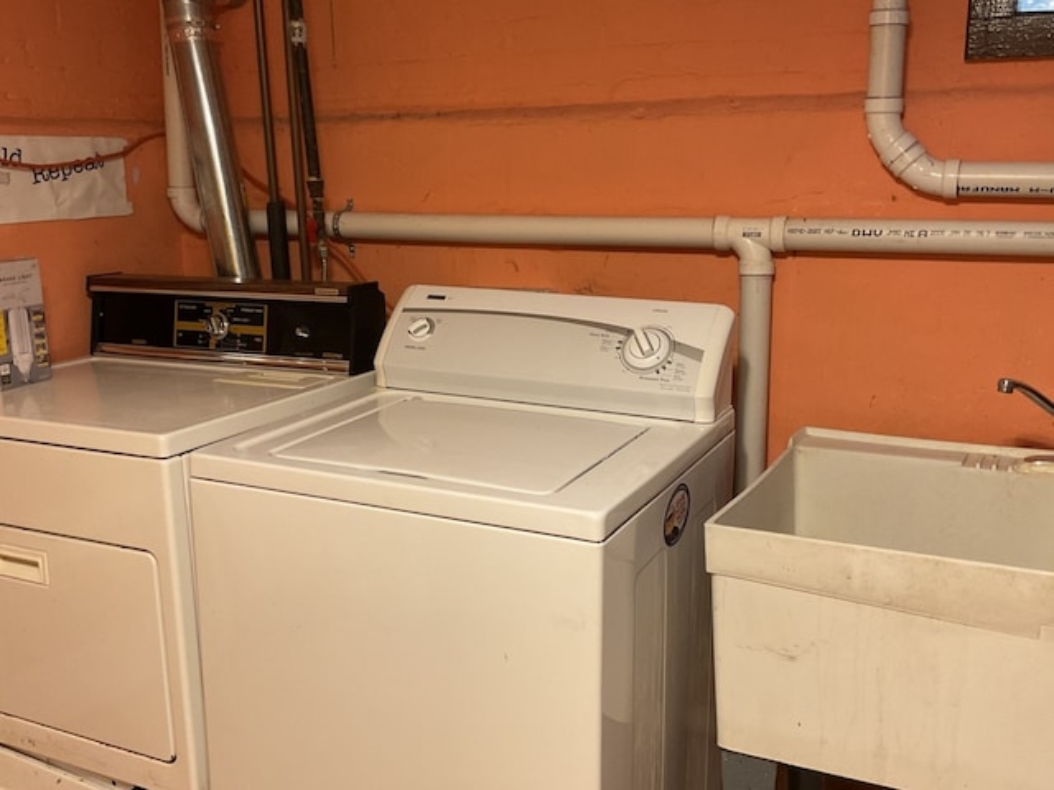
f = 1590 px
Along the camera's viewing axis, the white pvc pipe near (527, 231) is 2.93m out.
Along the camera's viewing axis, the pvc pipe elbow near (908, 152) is 2.63m out.
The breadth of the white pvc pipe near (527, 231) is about 0.05m.
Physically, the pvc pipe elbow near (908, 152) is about 0.21m in length.
